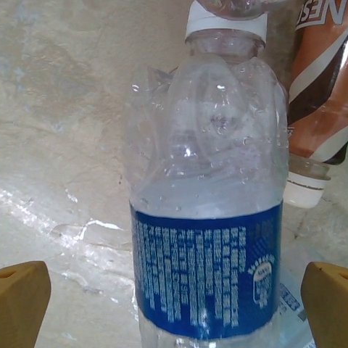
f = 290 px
By how much should the gripper move forward to bring its tips level with the brown bottle at column 328, row 87 (inches)?
2.8 inches.
Would you need to slide right to line up with the brown bottle at column 328, row 87? Yes or no?
Yes.
